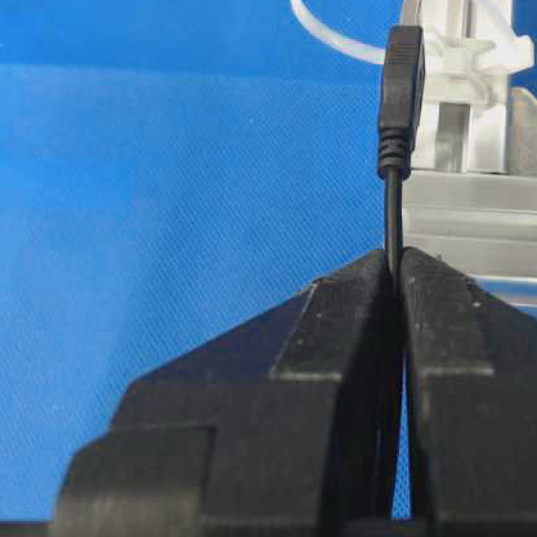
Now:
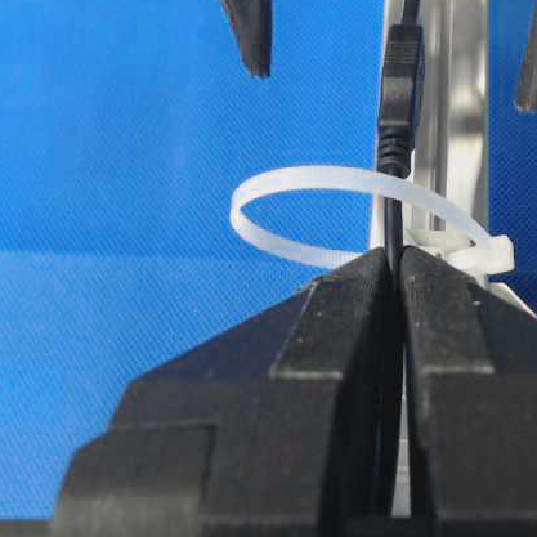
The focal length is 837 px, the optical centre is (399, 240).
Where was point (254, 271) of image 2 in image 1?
[304, 89]
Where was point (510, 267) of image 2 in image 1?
[531, 64]
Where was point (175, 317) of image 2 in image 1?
[234, 126]
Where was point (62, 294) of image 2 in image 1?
[134, 104]
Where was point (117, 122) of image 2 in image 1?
out of view
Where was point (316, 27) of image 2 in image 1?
out of view
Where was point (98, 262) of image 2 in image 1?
[166, 78]
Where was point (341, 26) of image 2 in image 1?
out of view
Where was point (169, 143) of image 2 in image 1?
out of view
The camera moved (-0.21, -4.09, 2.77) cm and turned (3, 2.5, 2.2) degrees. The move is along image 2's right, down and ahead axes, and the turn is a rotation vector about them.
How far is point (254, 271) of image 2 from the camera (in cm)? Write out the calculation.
In image 1: (304, 89)
Lens distortion: small
Without the rotation = (304, 89) rotated by (-3, -2.5, -2.2) degrees = (263, 138)
Shift in y = 138 - 271 = -133 px
Pixels from centre = 138 - 240 = -102 px
Depth = (focal length * move down - pixels from centre * move ahead) / shift = (837 * (-4.09) - (-102) * 2.77) / (-133) = (-3423.33 - (-282.54)) / (-133) = -3140.79 / (-133) = 23.6 cm
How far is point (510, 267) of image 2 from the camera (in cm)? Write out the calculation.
In image 1: (531, 64)
Lens distortion: small
Without the rotation = (531, 64) rotated by (-3, -2.5, -2.2) degrees = (487, 106)
Shift in y = 106 - 267 = -161 px
Pixels from centre = 106 - 240 = -134 px
Depth = (focal length * move down - pixels from centre * move ahead) / shift = (837 * (-4.09) - (-134) * 2.77) / (-161) = (-3423.33 - (-371.18)) / (-161) = -3052.15 / (-161) = 19.0 cm
